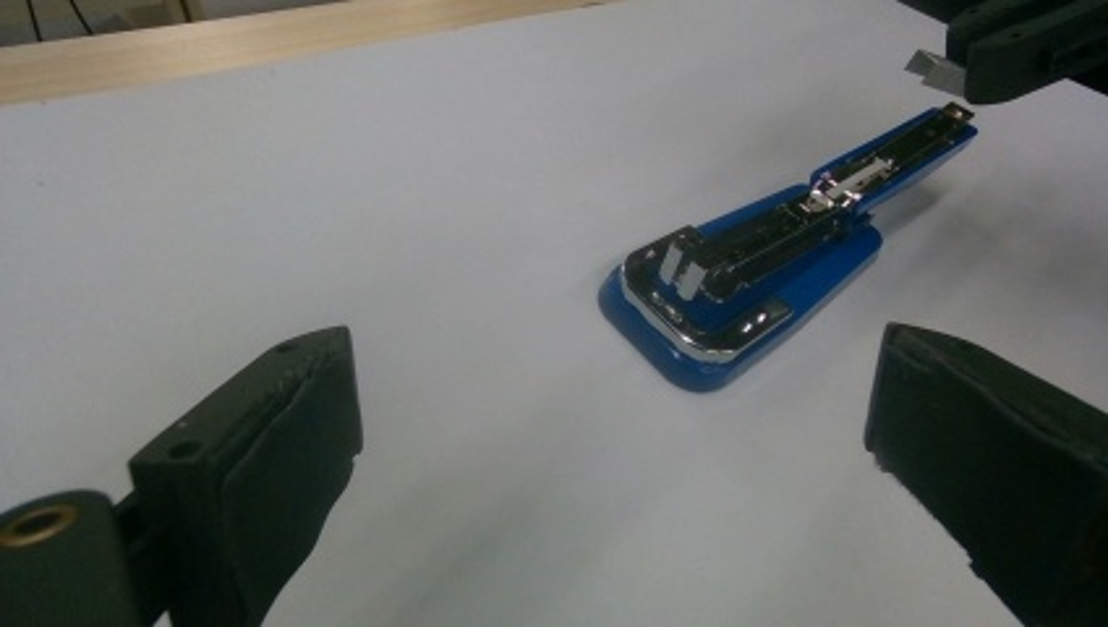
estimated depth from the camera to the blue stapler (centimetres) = 18.9
